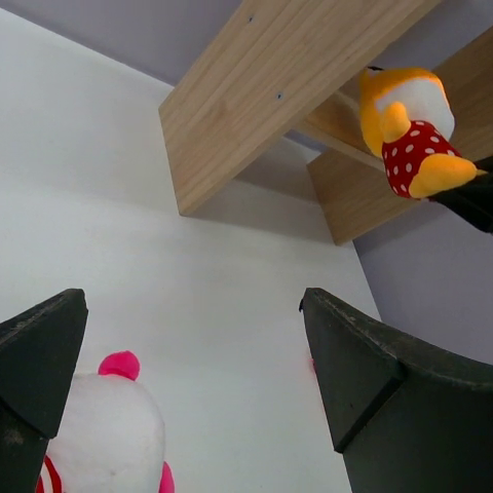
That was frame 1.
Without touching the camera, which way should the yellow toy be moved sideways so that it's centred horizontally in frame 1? left
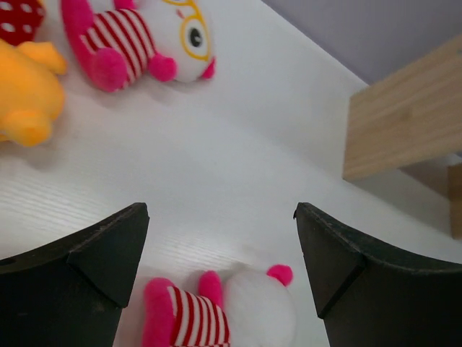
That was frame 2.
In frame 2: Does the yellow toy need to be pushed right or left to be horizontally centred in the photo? right
